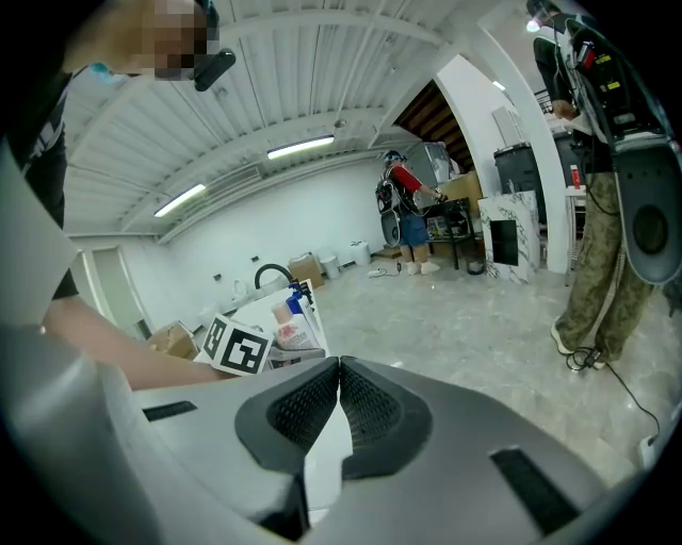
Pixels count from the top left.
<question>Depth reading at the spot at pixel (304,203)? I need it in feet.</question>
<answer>12 ft.</answer>
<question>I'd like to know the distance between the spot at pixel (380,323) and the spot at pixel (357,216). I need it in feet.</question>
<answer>~11 ft</answer>
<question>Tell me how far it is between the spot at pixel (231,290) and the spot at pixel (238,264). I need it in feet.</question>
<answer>~2 ft</answer>
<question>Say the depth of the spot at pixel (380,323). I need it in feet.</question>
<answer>Looks like 5 ft.</answer>
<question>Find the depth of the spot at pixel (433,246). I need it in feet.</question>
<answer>I'd estimate 9 ft.</answer>
